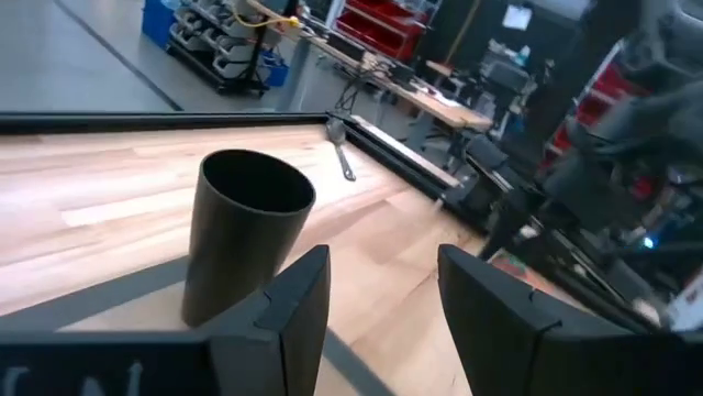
**Question:** Does the cup at (247, 235) lie closer than 7 cm to the tips of the claw?
(A) No (B) Yes
**Answer:** (A)

